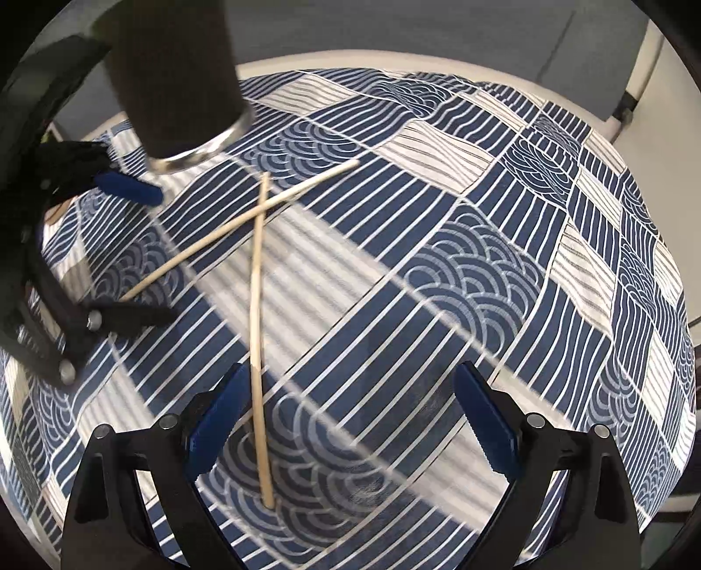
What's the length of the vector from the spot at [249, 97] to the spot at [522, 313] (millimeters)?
315

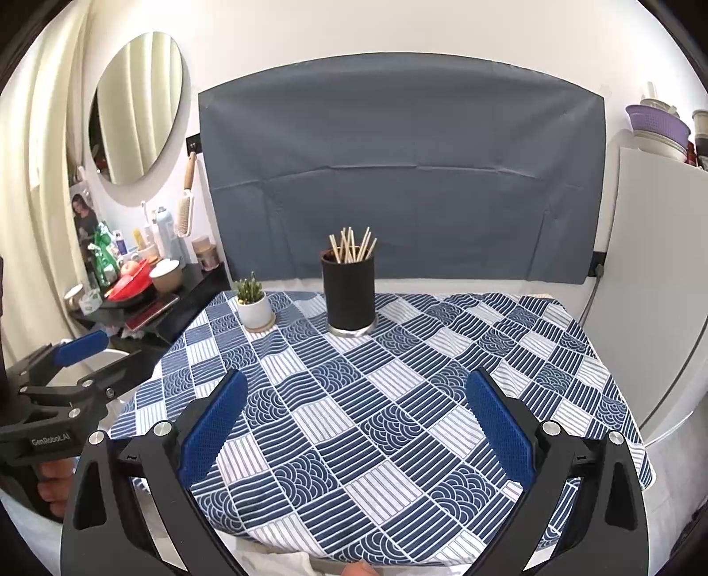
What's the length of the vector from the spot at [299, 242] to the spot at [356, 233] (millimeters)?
163

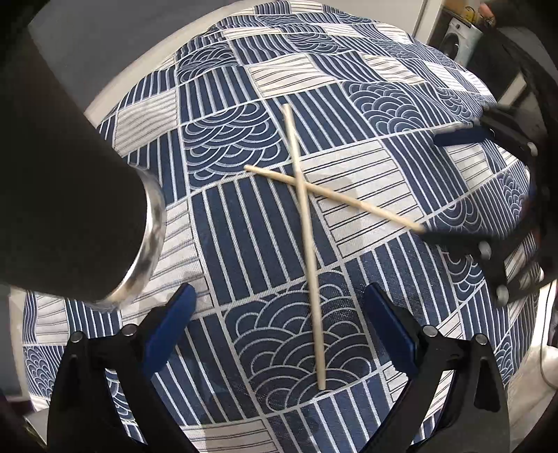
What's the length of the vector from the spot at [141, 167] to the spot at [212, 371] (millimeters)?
155

